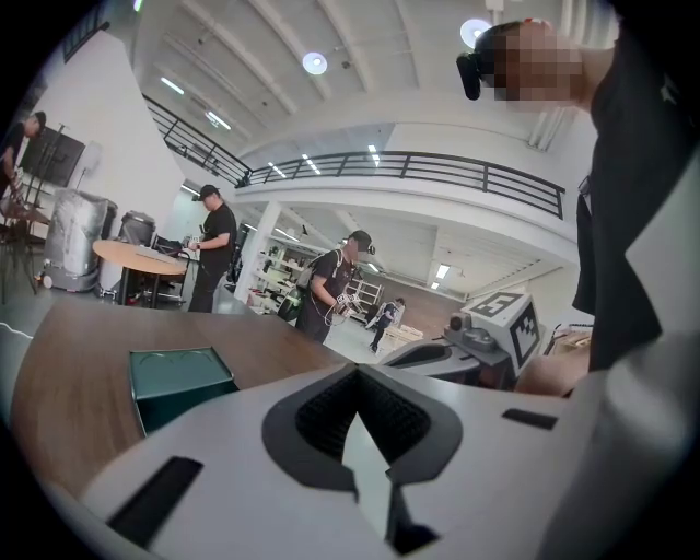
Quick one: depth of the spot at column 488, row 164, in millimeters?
1801 millimeters

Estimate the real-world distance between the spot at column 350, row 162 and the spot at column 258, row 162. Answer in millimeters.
6241 millimeters

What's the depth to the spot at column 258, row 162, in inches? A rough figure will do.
239 inches

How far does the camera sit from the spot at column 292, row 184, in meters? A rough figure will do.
2.90 meters

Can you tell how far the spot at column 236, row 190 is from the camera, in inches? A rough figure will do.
154 inches

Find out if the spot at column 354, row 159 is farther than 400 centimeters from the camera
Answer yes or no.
No

